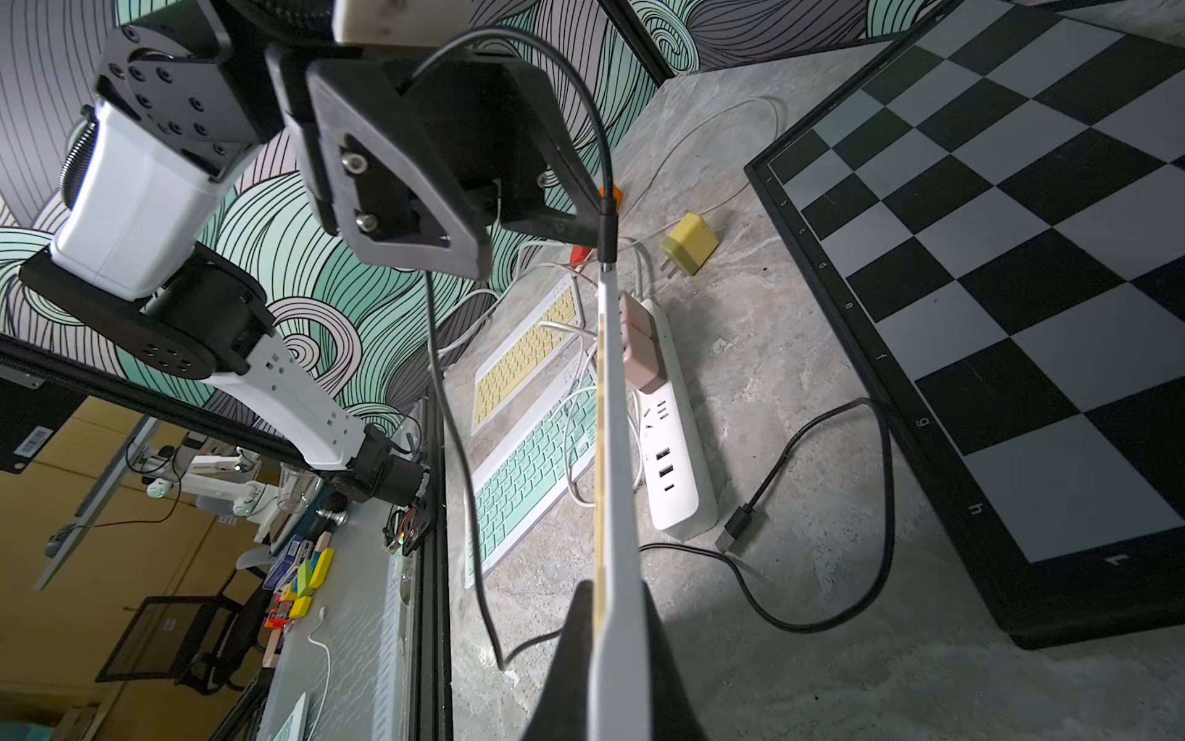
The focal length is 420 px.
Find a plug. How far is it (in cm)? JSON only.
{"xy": [742, 515], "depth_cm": 26.8}
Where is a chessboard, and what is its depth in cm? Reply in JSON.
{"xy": [972, 194], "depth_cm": 22.3}
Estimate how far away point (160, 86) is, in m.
0.208
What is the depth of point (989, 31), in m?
0.264
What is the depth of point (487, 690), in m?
0.369
